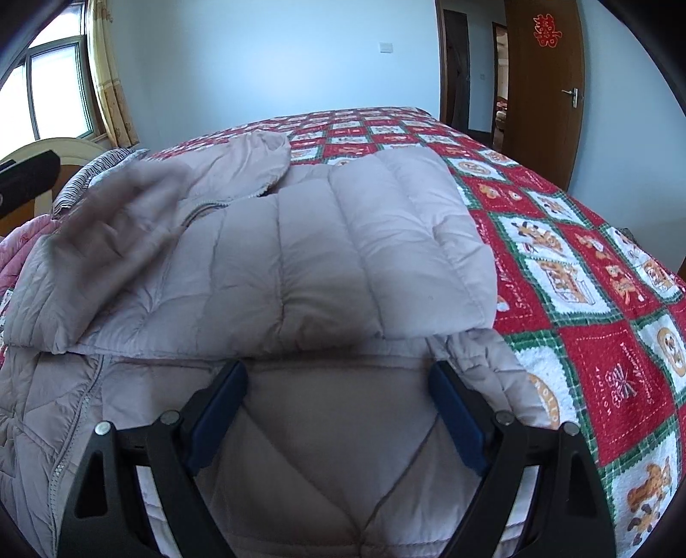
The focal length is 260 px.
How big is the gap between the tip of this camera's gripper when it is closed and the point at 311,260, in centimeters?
6.2

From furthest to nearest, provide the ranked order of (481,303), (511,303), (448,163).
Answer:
(448,163), (511,303), (481,303)

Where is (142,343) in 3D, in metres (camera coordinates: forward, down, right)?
(0.125, 0.030, -0.115)

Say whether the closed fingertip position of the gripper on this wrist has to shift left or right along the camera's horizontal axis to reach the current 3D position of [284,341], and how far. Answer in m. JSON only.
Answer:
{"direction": "left", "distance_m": 0.024}

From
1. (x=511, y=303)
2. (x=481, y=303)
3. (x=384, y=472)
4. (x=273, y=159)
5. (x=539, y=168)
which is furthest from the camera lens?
(x=539, y=168)

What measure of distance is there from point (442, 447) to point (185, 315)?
0.144 m

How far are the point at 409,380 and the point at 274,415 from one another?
5.9cm

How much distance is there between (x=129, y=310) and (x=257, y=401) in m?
0.121

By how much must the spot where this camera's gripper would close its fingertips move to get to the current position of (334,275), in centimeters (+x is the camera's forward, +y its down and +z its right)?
(0.7, -4.6, -0.1)

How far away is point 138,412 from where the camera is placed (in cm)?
9.5

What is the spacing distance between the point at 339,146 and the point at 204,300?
1.381 feet

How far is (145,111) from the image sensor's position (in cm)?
145.2

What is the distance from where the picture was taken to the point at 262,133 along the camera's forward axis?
303 millimetres

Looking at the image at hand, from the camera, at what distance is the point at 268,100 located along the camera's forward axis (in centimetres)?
161.2

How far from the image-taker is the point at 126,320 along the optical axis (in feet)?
0.452

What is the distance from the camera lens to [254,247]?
0.170 metres

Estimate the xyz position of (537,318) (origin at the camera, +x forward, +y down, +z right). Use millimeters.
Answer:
(135, 16, 133)

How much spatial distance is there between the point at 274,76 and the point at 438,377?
2.242 metres

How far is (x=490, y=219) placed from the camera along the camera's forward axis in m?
0.222

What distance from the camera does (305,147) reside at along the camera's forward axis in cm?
45.4

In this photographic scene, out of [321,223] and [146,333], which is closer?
[146,333]

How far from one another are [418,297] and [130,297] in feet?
0.614

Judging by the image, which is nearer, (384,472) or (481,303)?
(384,472)

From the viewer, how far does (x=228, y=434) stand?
0.093 m

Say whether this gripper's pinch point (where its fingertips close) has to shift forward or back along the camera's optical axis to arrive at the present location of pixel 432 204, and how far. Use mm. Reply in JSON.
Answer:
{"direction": "forward", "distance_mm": 24}

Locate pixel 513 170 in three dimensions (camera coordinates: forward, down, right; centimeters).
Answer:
(33.8, -21.1, 30.7)

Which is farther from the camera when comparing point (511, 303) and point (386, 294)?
point (511, 303)
